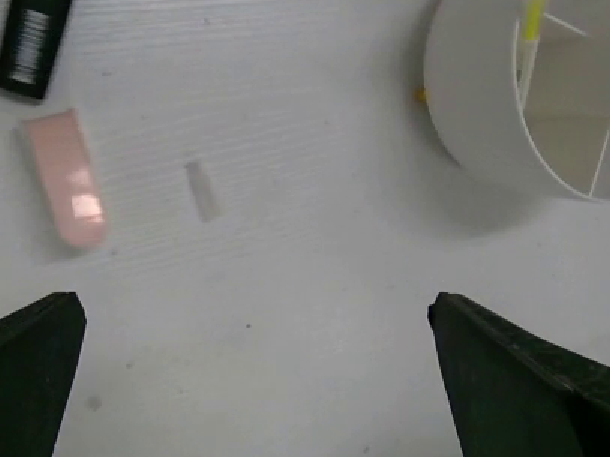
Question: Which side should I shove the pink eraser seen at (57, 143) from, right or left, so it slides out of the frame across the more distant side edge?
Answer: Left

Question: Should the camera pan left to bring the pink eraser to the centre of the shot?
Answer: Yes

